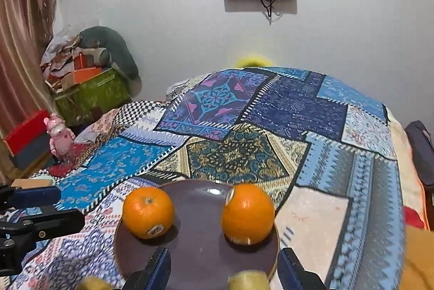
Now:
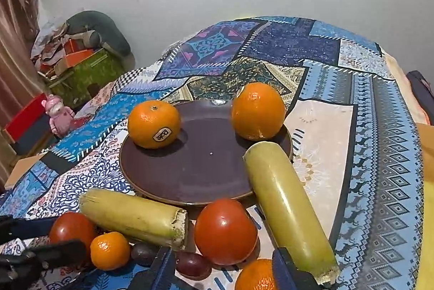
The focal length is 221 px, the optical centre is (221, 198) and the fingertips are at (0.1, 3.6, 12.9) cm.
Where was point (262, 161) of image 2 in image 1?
out of view
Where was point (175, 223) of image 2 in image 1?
out of view
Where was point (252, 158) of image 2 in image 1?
[235, 288]
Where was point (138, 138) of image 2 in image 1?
[132, 228]
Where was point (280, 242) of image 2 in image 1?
out of view
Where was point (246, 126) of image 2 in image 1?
[234, 232]
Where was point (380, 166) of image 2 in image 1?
[358, 283]
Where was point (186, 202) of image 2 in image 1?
out of view
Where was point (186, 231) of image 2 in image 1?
out of view
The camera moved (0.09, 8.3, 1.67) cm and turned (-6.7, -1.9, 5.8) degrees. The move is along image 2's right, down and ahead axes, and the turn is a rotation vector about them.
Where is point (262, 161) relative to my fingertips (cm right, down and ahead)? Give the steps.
In image 1: out of view, so can't triangulate
Depth by eye ≈ 16.1 cm
Right of the camera = (x − centre x) × depth ÷ focal length = (262 − 221) × 16.1 ÷ 221 = 3.0 cm
Down from the camera = (y − centre y) × depth ÷ focal length = (161 − 198) × 16.1 ÷ 221 = -2.7 cm
Offset = (right, down, depth) − fingertips = (3.0, -2.7, 16.1) − (0.1, 3.6, 12.9) = (2.9, -6.3, 3.2) cm
Would the fingertips close on that exact spot? no
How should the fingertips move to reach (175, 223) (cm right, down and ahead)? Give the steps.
In image 1: out of view, so can't triangulate
Depth by eye ≈ 16.4 cm
Right of the camera = (x − centre x) × depth ÷ focal length = (175 − 221) × 16.4 ÷ 221 = -3.4 cm
Down from the camera = (y − centre y) × depth ÷ focal length = (223 − 198) × 16.4 ÷ 221 = 1.9 cm
Offset = (right, down, depth) − fingertips = (-3.4, 1.9, 16.4) − (0.1, 3.6, 12.9) = (-3.5, -1.7, 3.5) cm
Would the fingertips close on that exact spot? no
